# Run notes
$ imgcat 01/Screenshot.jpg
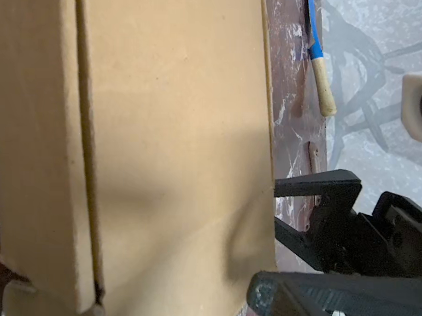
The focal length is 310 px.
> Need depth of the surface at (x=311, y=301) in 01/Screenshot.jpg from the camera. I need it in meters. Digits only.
0.093
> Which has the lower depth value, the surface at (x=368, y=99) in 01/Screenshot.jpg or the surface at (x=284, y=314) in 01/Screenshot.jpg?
surface at (x=284, y=314) in 01/Screenshot.jpg
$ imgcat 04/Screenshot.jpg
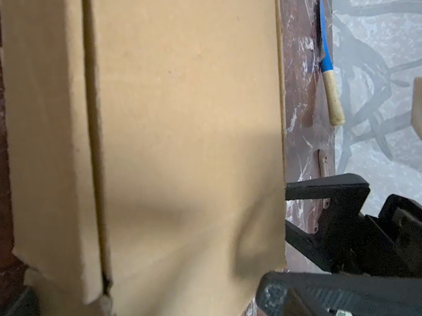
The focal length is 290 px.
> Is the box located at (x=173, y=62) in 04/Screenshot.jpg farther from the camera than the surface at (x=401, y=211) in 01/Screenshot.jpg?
no
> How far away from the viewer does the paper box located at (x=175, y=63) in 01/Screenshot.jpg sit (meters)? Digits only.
0.116
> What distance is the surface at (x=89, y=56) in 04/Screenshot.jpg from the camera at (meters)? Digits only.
0.071
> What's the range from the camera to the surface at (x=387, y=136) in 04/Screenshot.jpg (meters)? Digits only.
0.657
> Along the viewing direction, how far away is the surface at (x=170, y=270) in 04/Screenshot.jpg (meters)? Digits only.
0.101
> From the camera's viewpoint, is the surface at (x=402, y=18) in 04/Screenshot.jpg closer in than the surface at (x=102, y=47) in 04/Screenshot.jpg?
no
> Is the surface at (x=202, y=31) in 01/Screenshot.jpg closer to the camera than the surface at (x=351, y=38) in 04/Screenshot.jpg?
yes
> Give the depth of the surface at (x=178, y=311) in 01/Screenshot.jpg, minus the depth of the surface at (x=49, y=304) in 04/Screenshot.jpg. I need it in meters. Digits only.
0.032
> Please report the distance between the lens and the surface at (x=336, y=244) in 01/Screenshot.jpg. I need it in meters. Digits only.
0.247
